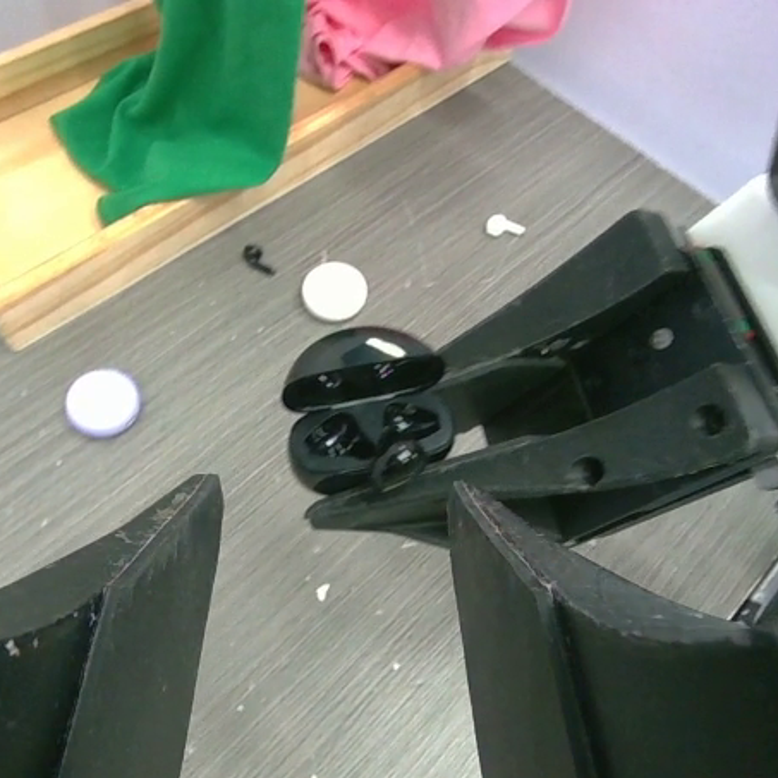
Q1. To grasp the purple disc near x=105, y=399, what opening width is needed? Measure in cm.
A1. 5.0 centimetres

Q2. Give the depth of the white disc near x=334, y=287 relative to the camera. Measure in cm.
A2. 51.8 centimetres

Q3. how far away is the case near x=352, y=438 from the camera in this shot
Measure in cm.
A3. 19.1 centimetres

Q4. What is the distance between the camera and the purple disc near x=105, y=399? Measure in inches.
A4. 17.8 inches

